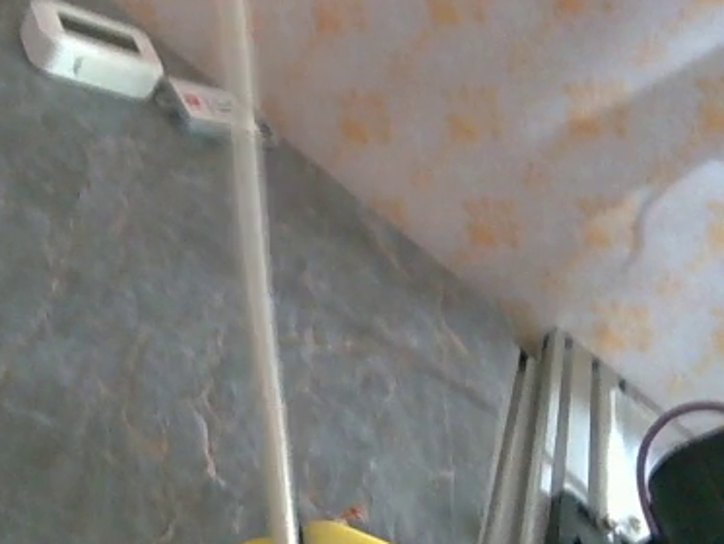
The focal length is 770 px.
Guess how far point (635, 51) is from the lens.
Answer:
It's roughly 23.1 inches from the lens.
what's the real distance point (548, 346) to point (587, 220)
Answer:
They're about 4.3 inches apart.
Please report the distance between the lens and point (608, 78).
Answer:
Depth: 23.6 inches.
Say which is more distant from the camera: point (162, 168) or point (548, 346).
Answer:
Point (548, 346) sits farther back.
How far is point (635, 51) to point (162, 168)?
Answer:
Approximately 14.2 inches.
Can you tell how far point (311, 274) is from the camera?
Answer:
It's about 19.7 inches away.
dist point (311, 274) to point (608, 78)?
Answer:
Around 11.1 inches.
